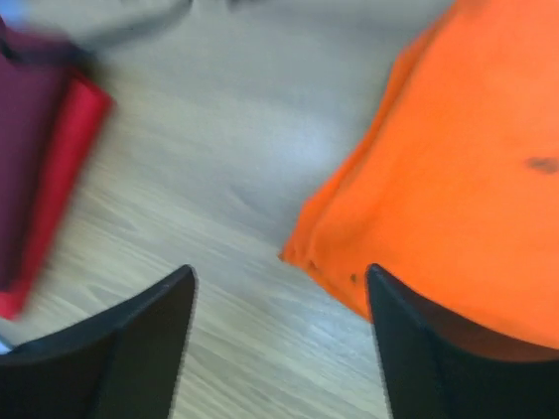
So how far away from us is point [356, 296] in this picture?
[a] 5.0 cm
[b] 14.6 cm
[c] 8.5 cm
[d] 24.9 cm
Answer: d
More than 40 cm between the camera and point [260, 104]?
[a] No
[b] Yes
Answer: a
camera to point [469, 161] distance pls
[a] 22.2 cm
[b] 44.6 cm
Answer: a
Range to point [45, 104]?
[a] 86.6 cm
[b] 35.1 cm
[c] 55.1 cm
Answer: b
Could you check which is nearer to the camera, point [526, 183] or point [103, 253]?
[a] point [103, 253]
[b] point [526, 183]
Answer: b
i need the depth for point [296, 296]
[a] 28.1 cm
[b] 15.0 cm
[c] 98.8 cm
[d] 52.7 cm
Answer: a
